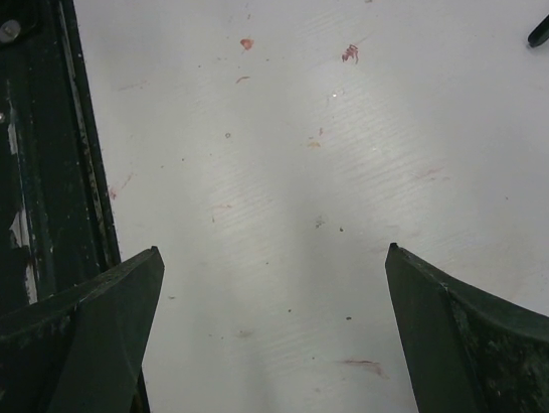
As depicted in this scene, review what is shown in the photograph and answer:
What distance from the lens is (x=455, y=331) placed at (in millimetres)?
87

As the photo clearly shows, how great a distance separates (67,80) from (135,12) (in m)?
0.096

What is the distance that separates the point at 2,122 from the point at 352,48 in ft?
1.152

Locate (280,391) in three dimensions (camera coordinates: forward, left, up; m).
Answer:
(0.262, -0.004, -0.123)

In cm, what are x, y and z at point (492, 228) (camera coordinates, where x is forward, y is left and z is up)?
(24.9, -14.1, -1.4)

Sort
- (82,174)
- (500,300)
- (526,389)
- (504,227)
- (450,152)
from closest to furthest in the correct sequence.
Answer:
(526,389) < (500,300) < (504,227) < (450,152) < (82,174)

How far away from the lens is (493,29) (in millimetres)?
282

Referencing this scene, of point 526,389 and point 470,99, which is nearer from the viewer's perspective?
point 526,389

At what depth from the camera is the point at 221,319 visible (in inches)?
11.28

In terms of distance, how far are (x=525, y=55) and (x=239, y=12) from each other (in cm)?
23.5

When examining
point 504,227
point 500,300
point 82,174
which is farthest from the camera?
point 82,174

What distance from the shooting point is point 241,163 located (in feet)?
1.032

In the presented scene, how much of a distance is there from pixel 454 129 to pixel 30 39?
0.435 meters

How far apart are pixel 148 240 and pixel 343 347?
0.568 ft

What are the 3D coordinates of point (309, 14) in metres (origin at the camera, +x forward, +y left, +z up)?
(0.332, -0.030, 0.162)

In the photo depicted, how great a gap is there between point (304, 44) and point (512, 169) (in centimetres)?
18.7

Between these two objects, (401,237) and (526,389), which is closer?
(526,389)

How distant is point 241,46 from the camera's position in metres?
0.344

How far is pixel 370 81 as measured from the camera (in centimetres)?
30.0

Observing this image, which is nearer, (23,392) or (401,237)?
(23,392)

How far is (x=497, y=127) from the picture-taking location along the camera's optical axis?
0.865 ft

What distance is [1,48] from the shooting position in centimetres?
43.4

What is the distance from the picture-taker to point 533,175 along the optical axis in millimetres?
249
